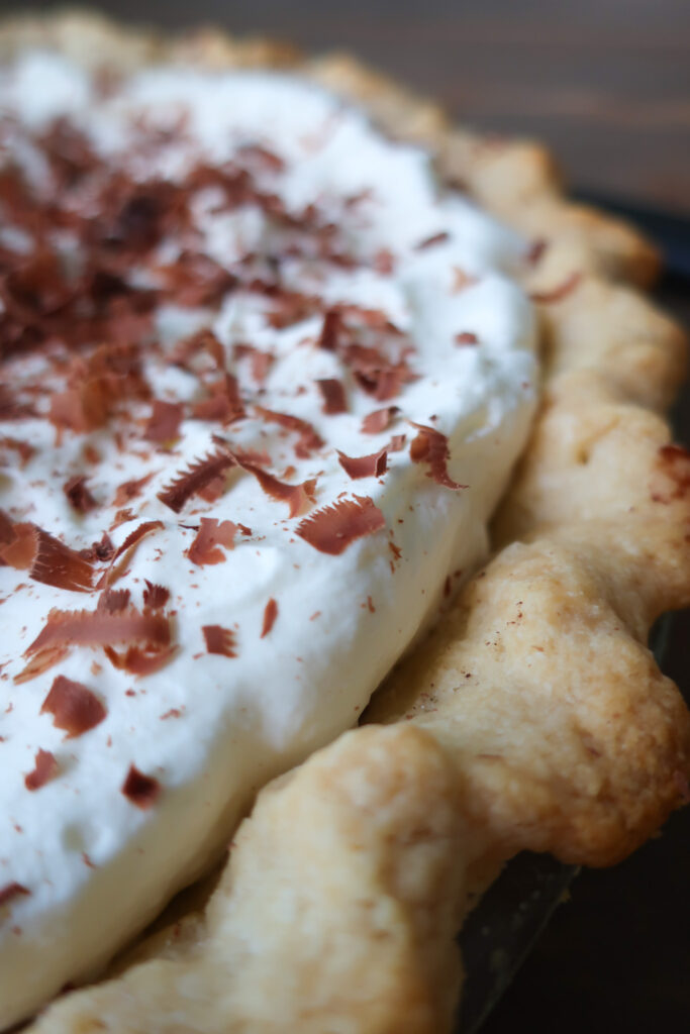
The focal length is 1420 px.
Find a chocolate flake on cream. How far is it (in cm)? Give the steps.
Pixel: (341, 524)
Edge pixels: (300, 536), (380, 511)
Span in the image = sqrt((380 - 300)^2 + (536 - 511)^2) = 84 px
Actual span ≈ 1.4 cm
Depth = focal length * actual span / span in the image = 1420 * 1.4 / 84 = 23.7 cm
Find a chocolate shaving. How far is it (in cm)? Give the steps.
Pixel: (100, 629)
Edge pixels: (36, 636), (169, 626)
Span in the image = sqrt((169 - 36)^2 + (636 - 626)^2) = 133 px
Actual span ≈ 2.1 cm
Depth = focal length * actual span / span in the image = 1420 * 2.1 / 133 = 22.4 cm
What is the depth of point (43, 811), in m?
0.209
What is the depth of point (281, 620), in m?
0.226
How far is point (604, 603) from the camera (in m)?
0.240
